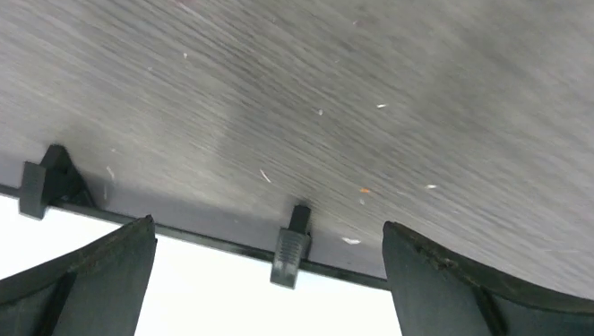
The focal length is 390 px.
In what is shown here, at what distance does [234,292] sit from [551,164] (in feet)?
0.473

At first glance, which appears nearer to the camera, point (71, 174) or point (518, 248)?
point (518, 248)

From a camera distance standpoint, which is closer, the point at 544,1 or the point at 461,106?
the point at 544,1

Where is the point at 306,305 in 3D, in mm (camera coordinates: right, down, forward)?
(4, 65, 181)

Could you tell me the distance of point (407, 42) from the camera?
0.126 m

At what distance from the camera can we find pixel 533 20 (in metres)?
0.115

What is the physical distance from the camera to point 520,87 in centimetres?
13.1

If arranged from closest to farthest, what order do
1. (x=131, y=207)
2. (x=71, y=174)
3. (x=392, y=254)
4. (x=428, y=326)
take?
1. (x=428, y=326)
2. (x=392, y=254)
3. (x=71, y=174)
4. (x=131, y=207)

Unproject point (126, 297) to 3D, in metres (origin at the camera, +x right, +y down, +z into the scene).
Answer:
(-0.052, 0.040, 0.114)

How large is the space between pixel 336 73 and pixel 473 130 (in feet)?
0.180

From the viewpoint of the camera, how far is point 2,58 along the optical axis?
16.6 centimetres

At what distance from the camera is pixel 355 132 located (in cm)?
15.8

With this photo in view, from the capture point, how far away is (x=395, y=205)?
188mm

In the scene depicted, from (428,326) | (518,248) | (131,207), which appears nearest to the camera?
(428,326)

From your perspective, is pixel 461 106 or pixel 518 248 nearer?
pixel 461 106

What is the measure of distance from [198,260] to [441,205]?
118 millimetres

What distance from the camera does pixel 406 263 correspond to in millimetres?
123

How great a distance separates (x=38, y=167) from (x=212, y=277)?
10.9cm

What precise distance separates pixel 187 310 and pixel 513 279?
15.0 centimetres

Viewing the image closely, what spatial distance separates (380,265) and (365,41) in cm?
14.5

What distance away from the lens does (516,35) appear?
118mm

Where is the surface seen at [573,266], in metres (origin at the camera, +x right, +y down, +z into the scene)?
(0.136, 0.049, 0.195)

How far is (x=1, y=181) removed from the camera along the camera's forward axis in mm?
253
